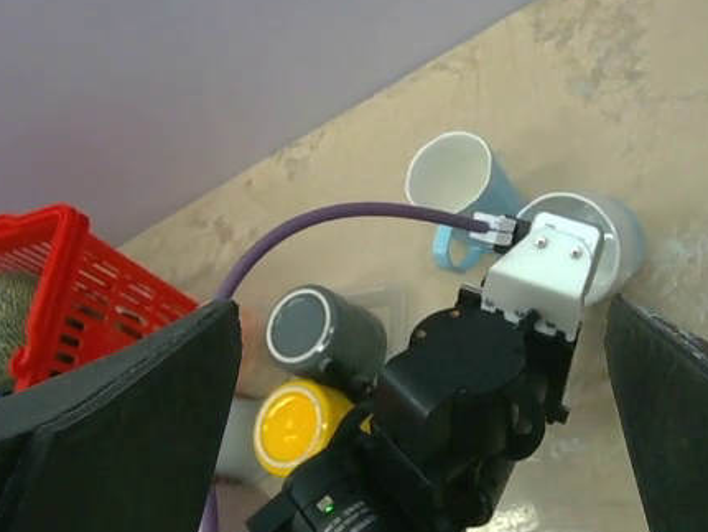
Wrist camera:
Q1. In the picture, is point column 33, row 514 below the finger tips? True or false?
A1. True

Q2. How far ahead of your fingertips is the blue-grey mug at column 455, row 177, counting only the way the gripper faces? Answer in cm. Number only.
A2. 33.2

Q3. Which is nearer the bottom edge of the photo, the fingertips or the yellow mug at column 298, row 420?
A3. The yellow mug at column 298, row 420

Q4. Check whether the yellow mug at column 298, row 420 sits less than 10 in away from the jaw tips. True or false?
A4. False

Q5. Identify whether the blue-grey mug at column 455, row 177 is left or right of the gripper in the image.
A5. right

